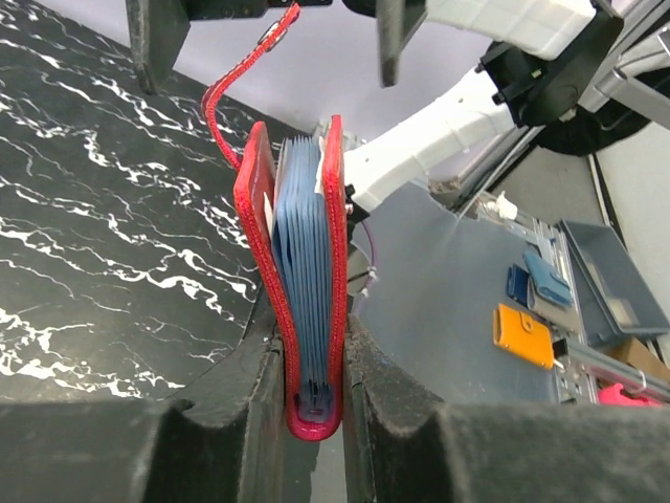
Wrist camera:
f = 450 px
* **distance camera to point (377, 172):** 52.1 cm.
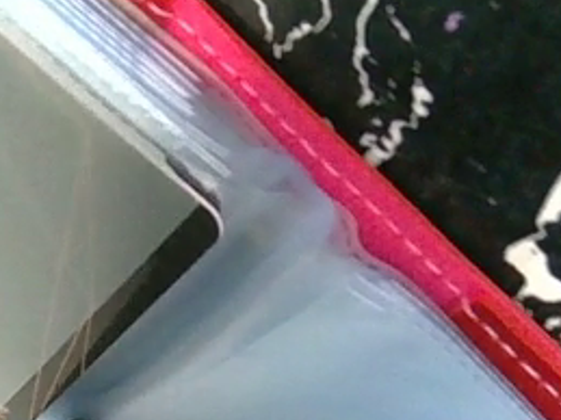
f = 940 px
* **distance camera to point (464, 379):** 11.0 cm.
